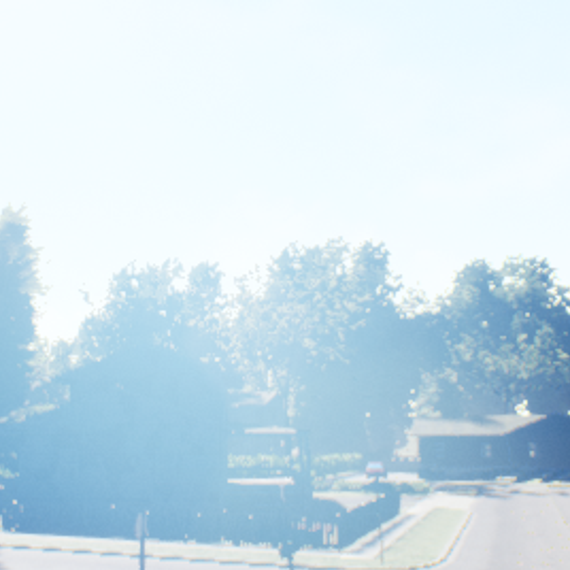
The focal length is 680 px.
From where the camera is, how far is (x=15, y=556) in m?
23.9

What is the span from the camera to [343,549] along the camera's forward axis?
26120 millimetres

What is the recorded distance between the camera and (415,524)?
113 feet

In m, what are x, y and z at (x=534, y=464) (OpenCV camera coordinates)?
(26.93, 19.69, 84.26)

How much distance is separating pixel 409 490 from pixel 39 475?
103 feet

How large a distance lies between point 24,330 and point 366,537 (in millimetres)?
40843

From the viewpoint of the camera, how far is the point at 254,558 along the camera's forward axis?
78.3 feet

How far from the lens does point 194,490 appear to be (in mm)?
34529

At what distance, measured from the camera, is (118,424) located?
34900 mm

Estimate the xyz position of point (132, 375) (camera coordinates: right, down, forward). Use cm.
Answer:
(-1056, 594, 4530)

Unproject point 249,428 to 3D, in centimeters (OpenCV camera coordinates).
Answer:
(-248, 827, 4107)

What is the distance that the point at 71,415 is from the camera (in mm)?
34812

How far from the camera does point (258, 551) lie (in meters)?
25.2

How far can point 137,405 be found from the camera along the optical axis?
1385 inches
